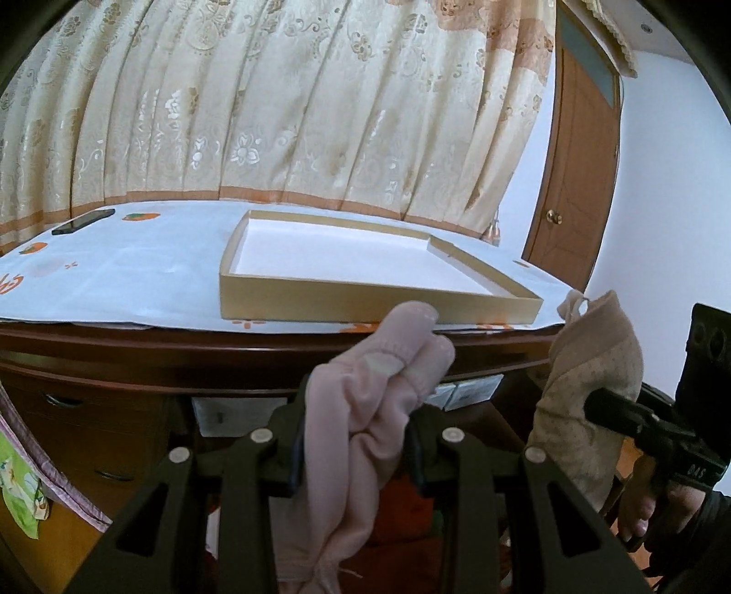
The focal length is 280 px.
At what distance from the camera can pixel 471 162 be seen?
0.71 metres

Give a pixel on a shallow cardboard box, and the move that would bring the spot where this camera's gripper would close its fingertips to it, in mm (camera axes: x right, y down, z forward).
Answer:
(365,306), offset (6, -39, 57)

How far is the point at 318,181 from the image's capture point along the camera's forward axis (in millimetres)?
654

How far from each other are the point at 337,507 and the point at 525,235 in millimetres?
1257

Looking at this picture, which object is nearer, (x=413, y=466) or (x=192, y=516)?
(x=192, y=516)

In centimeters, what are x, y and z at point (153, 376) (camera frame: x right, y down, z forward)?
(-13.9, 4.3, 15.0)

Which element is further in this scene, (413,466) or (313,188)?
(313,188)

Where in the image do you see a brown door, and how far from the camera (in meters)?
[581, 182], 0.975 meters

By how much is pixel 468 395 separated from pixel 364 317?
0.25m

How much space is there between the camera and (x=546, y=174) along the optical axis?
899 millimetres

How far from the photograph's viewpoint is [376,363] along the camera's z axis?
0.293 feet

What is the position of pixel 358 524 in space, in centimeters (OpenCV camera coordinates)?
(0.0, 7.5, 7.8)

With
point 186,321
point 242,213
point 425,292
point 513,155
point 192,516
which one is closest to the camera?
point 192,516

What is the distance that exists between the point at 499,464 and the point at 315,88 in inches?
29.39

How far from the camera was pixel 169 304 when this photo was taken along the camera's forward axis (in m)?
0.16

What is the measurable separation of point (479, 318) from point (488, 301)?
0.66 inches

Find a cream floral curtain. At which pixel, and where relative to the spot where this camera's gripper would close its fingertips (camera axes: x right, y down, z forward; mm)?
(273,113), offset (-198, -505, 386)

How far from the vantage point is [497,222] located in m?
0.92

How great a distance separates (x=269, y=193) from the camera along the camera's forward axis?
63.2 centimetres

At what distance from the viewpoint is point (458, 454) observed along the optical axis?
0.07 m

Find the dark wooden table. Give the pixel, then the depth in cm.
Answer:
(183, 347), 14.2 cm

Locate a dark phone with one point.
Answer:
(82, 222)
